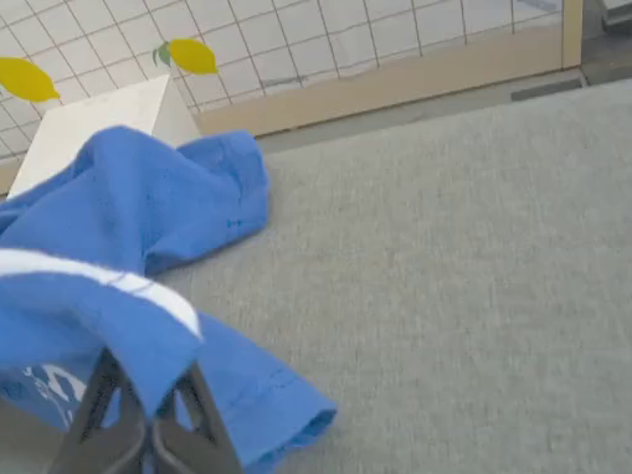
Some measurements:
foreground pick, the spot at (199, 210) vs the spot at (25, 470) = spot at (25, 470)
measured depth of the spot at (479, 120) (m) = 0.322
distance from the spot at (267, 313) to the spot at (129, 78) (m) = 0.678
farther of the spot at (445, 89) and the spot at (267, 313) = spot at (445, 89)
